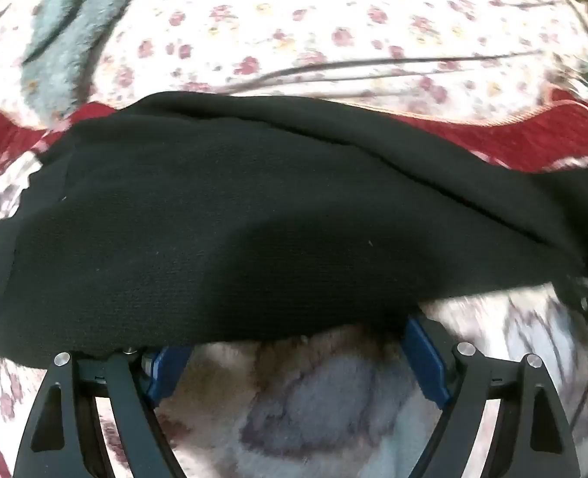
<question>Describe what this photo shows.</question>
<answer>A piece of dark cloth is draped across the middle of the view, just beyond two black gripper fingers with blue parts. Under and behind it is pale bedding with a reddish flower print and a red band. A bit of grey-green fabric shows in the top left corner.</answer>
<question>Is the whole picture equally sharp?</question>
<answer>No, the top of the scene is fairly clear, but the lower part near the gripper is blurry.</answer>
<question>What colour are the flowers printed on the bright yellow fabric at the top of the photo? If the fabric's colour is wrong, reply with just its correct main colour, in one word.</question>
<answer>White</answer>
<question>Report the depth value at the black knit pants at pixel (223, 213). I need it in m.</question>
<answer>0.118m, roughly.</answer>
